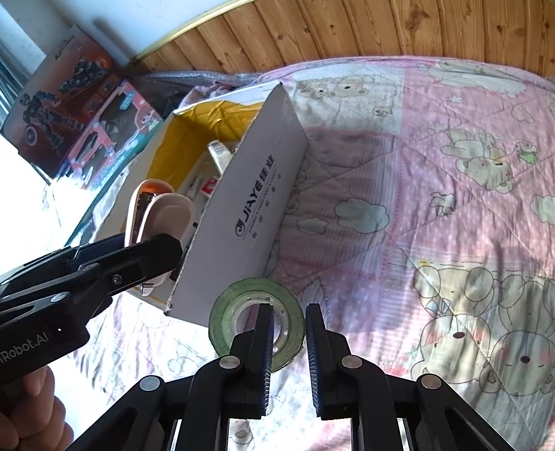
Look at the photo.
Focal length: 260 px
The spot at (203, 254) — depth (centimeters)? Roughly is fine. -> 22
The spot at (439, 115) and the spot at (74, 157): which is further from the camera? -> spot at (74, 157)
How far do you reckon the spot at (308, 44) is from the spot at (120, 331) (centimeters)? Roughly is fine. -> 69
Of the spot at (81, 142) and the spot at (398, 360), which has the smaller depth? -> spot at (398, 360)
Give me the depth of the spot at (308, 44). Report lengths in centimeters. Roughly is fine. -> 49
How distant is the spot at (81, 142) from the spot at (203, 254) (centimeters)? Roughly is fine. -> 78
